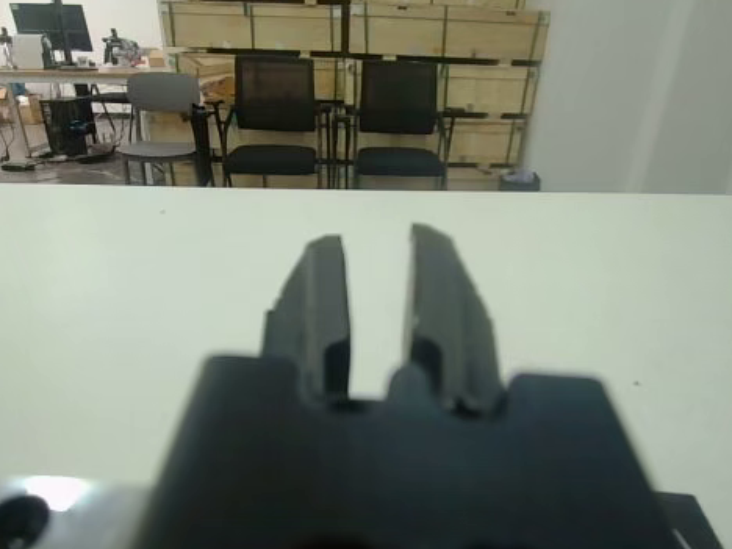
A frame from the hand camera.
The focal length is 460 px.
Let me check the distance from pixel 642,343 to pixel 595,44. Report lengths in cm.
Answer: Somewhere around 253 cm.
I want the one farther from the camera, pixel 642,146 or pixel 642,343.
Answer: Pixel 642,146 is further.
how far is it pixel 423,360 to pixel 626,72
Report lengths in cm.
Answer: ~251 cm
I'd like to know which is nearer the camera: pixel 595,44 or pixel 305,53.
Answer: Pixel 595,44, I think.
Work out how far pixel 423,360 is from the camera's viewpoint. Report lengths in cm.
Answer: Somewhere near 8 cm.
